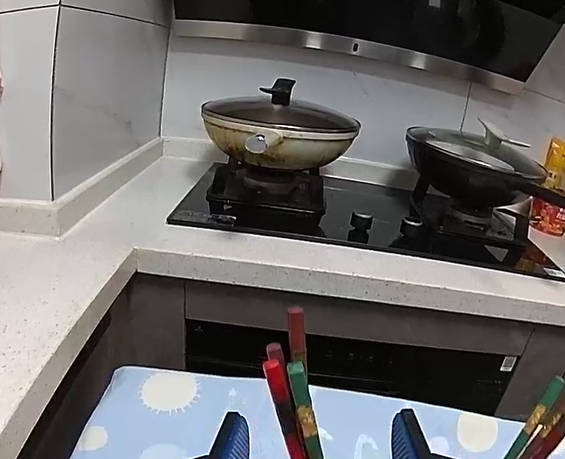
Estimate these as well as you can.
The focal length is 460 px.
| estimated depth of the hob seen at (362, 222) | 0.799 meters |
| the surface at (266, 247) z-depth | 0.719 meters |
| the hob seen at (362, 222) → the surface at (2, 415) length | 0.639 meters |
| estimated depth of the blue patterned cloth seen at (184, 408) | 0.436 meters |
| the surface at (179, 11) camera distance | 1.009 meters |
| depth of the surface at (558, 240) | 1.031 meters |
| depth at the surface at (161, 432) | 0.403 meters |
